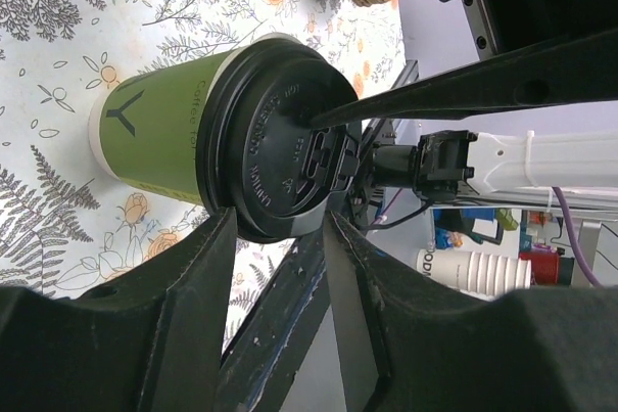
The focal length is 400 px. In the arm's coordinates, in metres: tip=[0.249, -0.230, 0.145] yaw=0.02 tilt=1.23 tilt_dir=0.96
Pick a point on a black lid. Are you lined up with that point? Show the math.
Black lid: at (265, 166)
Going straight down, the gripper lands at: (255, 216)
Gap right in the image ≈ 0.002 m
Gap up in the image ≈ 0.020 m
Image right, in the arm's axes = (cos(yaw), sin(yaw)) = (cos(0.02), sin(0.02)) = (1.000, 0.020)
Image up, in the arm's axes = (-sin(yaw), cos(yaw)) = (-0.020, 1.000)
Move = gap right · image right + gap up · image up = 0.002 · (1.000, 0.020) + 0.020 · (-0.020, 1.000) = (0.002, 0.020) m
Target = tip + move = (0.249, -0.230) + (0.002, 0.020) = (0.251, -0.210) m
Length of the move = √(0.002² + 0.020²) = 0.02010 m
Lined up (within 0.02 m)? 0.02010 ≥ 0.02, so no
